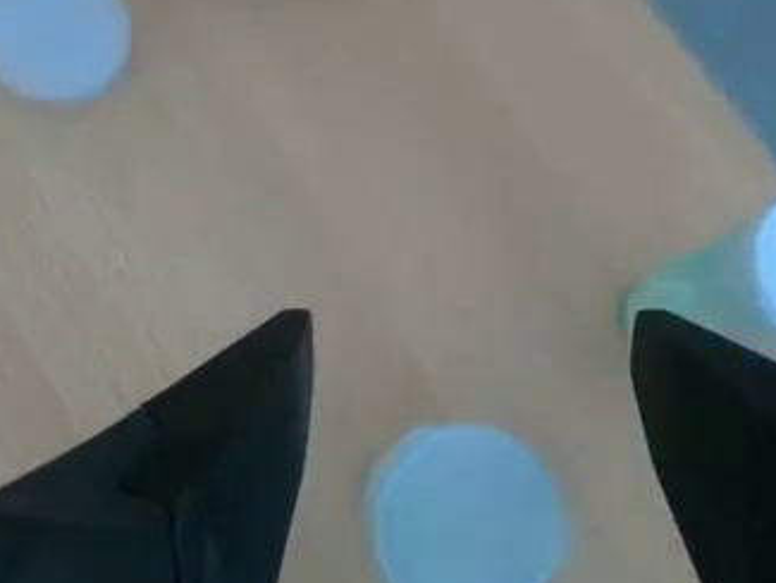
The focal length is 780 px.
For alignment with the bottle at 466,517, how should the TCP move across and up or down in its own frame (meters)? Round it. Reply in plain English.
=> Correction is 0.00 meters left and 0.02 meters down.
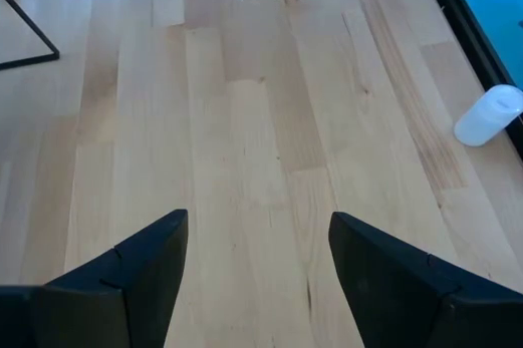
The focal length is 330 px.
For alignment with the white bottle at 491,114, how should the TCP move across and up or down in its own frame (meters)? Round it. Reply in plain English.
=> Correction is 0.22 meters right and 0.00 meters up.
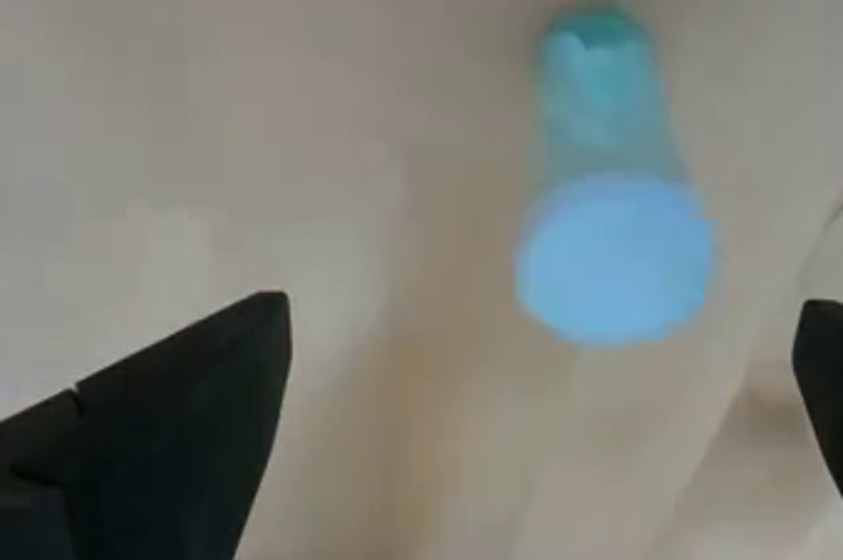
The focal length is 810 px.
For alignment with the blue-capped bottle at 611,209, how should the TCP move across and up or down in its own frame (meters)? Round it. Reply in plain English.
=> Correction is 0.01 meters right and 0.02 meters up.
